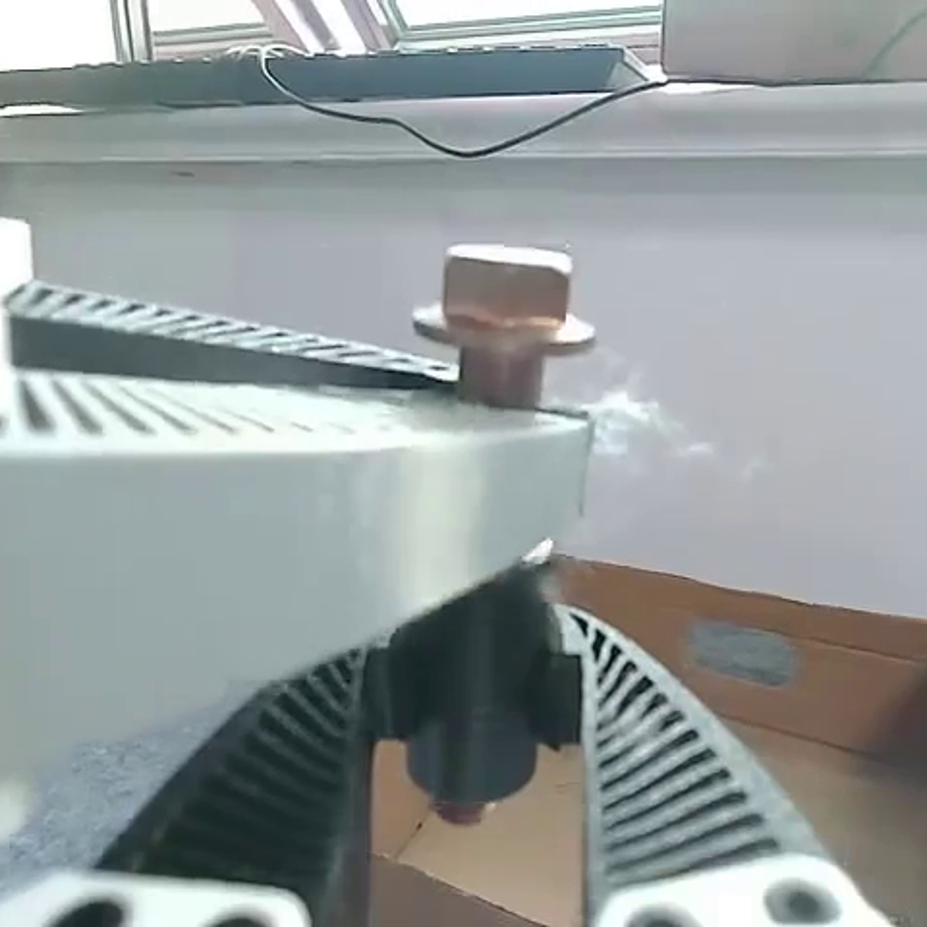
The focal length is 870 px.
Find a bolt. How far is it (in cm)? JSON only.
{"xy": [503, 313], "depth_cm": 9.4}
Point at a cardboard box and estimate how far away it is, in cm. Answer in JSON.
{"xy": [877, 732], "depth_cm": 36.7}
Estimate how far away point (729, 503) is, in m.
0.50
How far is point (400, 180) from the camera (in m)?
0.53
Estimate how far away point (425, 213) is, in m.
0.53
